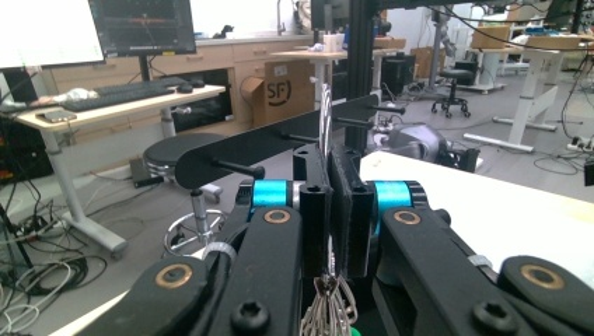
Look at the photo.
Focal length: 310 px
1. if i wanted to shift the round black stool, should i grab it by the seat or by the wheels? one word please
seat
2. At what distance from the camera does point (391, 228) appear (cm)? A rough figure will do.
Looks like 7cm.
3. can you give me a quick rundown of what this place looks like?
it looks like a busy lab or workshop with several light-topped desks, monitors, a wheeled chair and a lot of loose cables on a grey floor. in front, a black gripper with bright blue parts has its jaws near some shiny metal items.
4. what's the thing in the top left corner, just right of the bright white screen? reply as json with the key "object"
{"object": "monitor"}
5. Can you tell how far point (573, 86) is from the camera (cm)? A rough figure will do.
Depth: 296cm.
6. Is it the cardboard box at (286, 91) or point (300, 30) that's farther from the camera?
That's point (300, 30).
